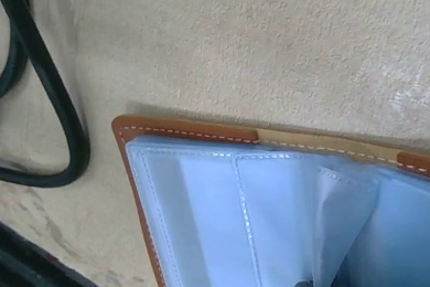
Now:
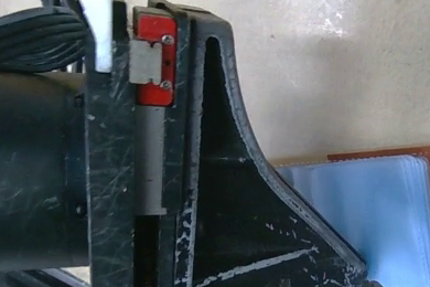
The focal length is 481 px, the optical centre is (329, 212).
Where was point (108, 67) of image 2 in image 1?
moved
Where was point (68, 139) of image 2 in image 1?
moved
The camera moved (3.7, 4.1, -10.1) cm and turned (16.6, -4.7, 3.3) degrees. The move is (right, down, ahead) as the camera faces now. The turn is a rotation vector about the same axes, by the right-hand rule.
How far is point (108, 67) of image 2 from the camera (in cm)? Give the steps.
In image 1: it moved, so can't triangulate
Depth by eye ≈ 10.4 cm
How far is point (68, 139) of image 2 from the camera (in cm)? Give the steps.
In image 1: it moved, so can't triangulate
Depth by eye ≈ 11.7 cm
